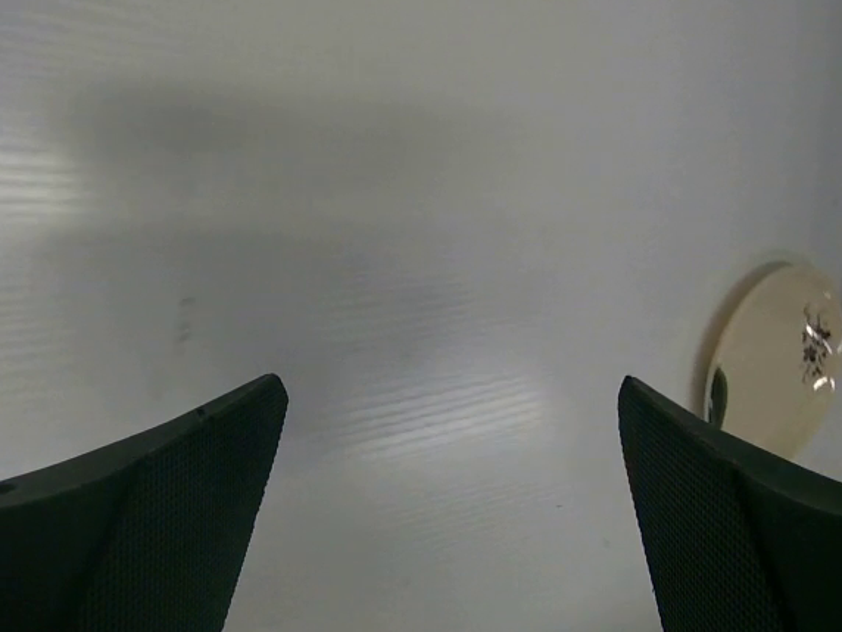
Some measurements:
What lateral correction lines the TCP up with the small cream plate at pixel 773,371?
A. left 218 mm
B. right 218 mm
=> B
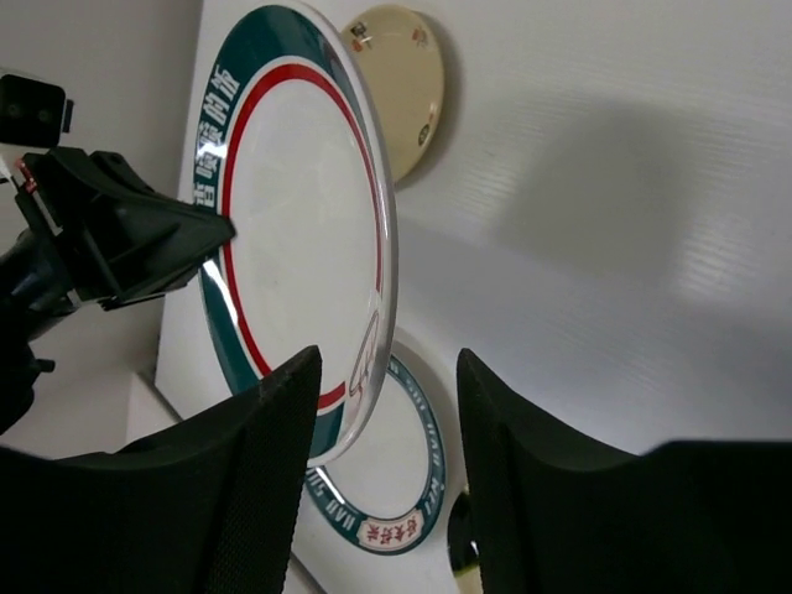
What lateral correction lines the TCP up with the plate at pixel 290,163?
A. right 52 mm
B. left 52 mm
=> B
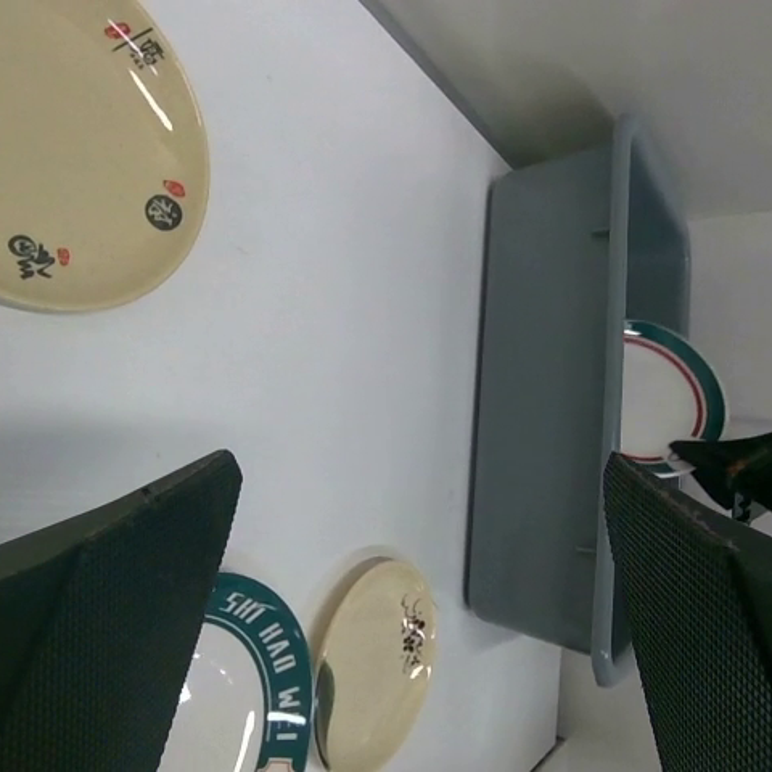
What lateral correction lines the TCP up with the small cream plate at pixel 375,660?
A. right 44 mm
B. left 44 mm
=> B
